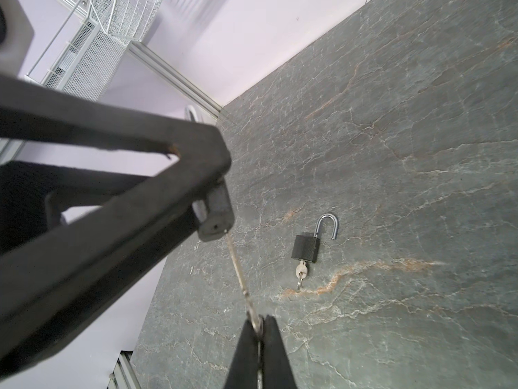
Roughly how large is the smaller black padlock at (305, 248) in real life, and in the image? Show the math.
Actual size ≈ 2.9 cm
Opposite edges: (303, 260), (308, 235)
Size in pixels = sqrt((308 - 303)^2 + (260 - 235)^2) = 25 px
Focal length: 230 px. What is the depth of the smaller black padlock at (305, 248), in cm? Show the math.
Distance = focal length * actual size / size in pixels = 230 * 2.9 / 25 = 26.7 cm
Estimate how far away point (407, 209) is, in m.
0.22
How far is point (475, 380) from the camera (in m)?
0.15
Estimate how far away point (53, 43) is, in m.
0.55
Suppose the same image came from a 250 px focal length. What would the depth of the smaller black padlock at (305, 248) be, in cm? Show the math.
Distance = focal length * actual size / size in pixels = 250 * 2.9 / 25 = 29.0 cm
